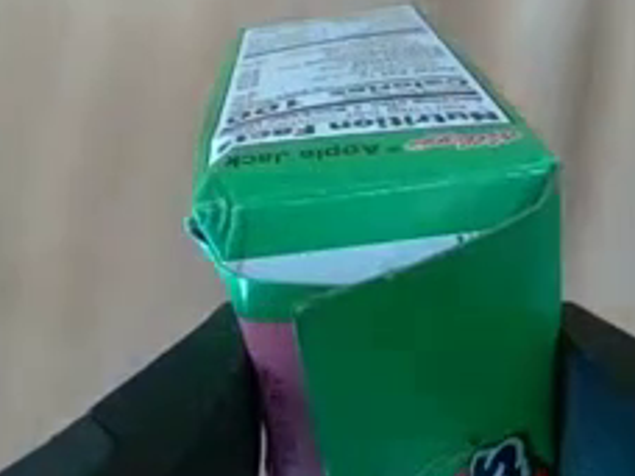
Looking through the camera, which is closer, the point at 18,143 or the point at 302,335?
the point at 302,335

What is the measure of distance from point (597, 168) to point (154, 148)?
0.618 feet

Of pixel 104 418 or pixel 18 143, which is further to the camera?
pixel 18 143

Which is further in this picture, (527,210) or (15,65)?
(15,65)

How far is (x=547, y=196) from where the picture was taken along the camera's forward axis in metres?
0.082

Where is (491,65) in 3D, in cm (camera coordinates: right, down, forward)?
(7.3, -7.3, 37.7)

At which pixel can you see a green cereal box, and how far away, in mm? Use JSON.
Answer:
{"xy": [394, 285], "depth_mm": 81}

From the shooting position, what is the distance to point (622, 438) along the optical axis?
82 millimetres

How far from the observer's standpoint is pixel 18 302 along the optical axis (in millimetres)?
398

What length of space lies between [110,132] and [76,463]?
34.1 cm

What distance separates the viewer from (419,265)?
8.1cm

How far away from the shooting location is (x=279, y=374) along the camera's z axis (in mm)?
85

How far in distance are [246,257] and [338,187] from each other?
11 millimetres

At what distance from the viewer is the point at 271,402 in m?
0.087

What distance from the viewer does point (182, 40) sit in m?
0.391

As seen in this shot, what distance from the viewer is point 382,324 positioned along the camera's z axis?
0.082 m

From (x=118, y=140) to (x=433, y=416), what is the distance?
32.8 cm

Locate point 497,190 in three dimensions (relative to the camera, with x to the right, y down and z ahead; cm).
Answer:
(1.6, -0.4, 8.0)
